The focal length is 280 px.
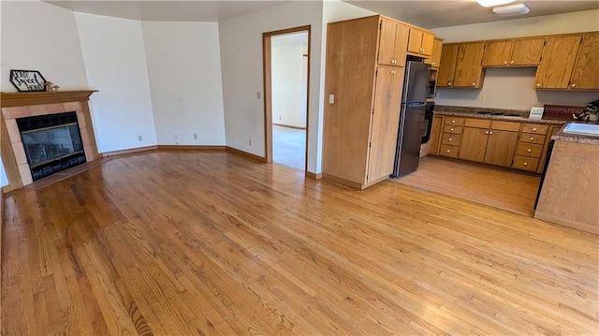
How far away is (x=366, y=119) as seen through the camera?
3.46 metres

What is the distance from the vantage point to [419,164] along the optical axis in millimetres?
4918

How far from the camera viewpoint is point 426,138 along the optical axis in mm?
4988

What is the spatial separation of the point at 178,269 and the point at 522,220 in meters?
3.31

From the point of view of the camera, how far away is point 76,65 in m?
4.51

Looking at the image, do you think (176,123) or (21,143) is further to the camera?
(176,123)

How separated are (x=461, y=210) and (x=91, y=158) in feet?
18.5

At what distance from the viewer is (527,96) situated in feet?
15.4

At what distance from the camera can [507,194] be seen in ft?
11.9

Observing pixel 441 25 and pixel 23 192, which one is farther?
pixel 441 25

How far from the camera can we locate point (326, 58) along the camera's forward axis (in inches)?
144

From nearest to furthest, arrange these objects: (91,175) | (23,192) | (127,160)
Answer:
(23,192)
(91,175)
(127,160)

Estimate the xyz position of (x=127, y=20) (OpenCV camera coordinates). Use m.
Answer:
(-2.96, -2.55, 4.89)

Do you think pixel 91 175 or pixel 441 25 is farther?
pixel 441 25

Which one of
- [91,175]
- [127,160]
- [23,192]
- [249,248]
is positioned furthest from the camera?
[127,160]

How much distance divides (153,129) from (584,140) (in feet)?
20.6

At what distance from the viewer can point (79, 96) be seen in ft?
14.6

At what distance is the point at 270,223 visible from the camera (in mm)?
2805

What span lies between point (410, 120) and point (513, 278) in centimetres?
241

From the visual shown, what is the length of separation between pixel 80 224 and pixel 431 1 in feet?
15.9

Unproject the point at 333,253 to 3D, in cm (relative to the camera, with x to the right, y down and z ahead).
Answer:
(28, 70, 233)

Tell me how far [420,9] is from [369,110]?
2002mm

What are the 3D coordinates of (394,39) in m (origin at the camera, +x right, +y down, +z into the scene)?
(1.12, -1.52, 3.35)
